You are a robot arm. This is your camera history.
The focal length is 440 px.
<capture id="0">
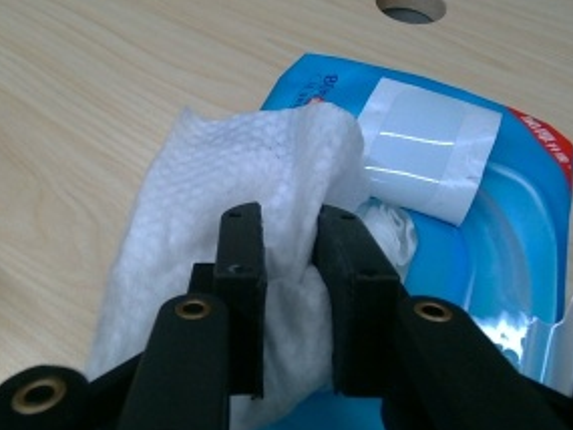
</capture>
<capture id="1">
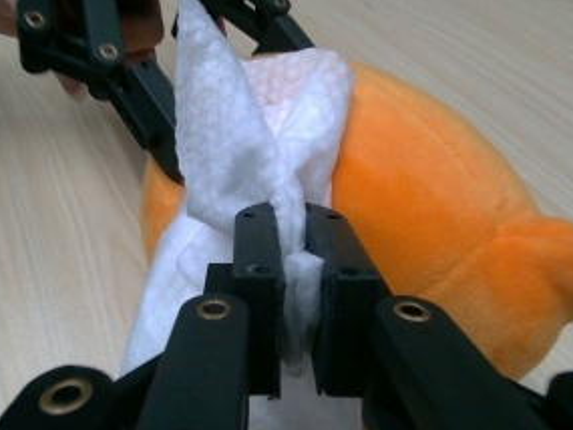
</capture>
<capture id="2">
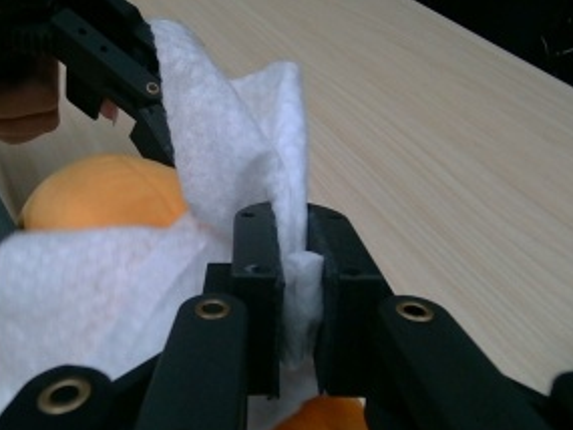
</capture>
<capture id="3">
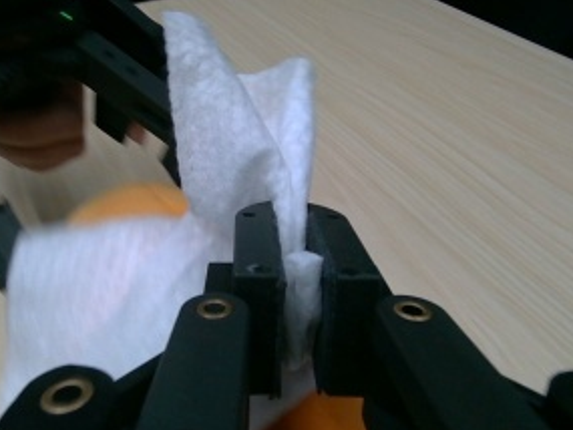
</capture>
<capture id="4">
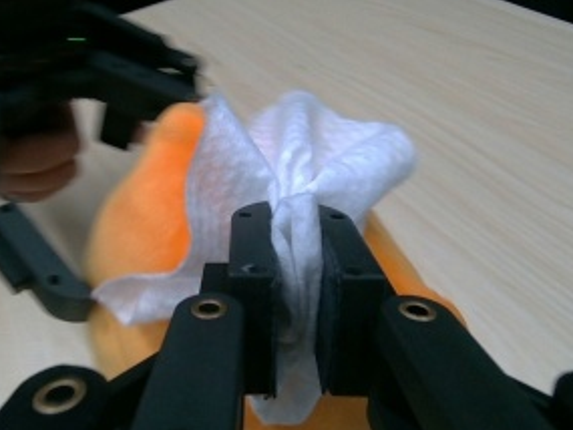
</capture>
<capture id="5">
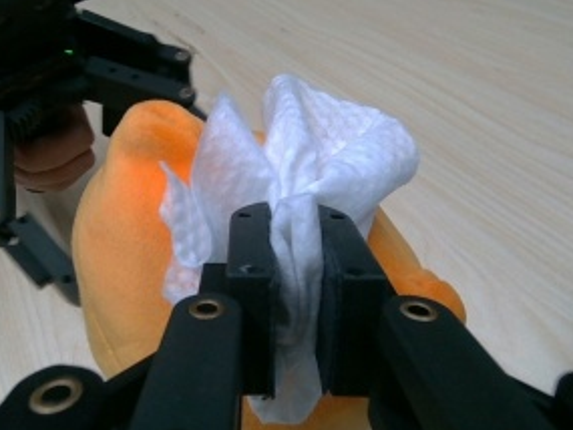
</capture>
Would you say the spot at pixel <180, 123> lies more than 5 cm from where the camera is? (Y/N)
Y.
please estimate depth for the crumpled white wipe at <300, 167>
About 10.9 cm.
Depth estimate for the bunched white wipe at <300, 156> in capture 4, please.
About 10.9 cm.
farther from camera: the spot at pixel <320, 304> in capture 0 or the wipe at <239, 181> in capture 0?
The wipe at <239, 181> in capture 0.
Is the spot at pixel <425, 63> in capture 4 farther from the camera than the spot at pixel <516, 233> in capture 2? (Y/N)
Y.
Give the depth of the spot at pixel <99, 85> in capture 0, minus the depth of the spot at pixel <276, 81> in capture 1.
13.7 cm.
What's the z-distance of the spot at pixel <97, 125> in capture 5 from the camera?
About 33.0 cm.
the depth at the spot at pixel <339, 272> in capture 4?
About 7.6 cm.
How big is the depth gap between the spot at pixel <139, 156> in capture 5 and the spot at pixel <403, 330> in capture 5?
About 5.3 cm.
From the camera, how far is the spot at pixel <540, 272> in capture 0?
About 14.5 cm.
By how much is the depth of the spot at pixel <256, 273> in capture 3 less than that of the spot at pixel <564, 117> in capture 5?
23.7 cm.
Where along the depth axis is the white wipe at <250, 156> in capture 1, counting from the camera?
About 9.4 cm.
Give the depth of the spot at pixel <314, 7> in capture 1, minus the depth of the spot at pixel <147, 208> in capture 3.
26.9 cm.
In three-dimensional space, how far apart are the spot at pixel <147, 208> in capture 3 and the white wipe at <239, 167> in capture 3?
About 3.3 cm.
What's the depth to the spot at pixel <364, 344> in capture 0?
About 7.7 cm.
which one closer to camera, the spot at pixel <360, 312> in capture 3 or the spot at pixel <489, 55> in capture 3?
The spot at pixel <360, 312> in capture 3.
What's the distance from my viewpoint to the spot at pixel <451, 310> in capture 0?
About 7.1 cm.
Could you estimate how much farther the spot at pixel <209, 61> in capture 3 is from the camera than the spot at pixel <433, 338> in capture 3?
About 4.5 cm.
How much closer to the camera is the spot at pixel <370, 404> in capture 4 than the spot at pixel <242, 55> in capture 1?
25.9 cm.
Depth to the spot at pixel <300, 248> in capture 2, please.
About 9.7 cm.
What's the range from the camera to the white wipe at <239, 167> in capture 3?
About 9.9 cm.
